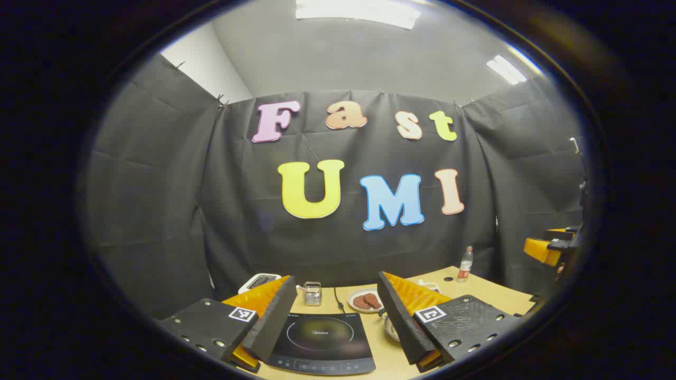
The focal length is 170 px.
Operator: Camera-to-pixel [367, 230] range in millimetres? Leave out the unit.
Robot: 858
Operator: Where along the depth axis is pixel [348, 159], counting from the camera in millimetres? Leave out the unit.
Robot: 890
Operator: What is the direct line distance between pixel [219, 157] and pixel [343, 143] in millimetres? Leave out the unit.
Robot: 756
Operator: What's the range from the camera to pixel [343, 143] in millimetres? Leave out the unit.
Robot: 895
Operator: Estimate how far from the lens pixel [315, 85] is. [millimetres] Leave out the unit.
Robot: 1611
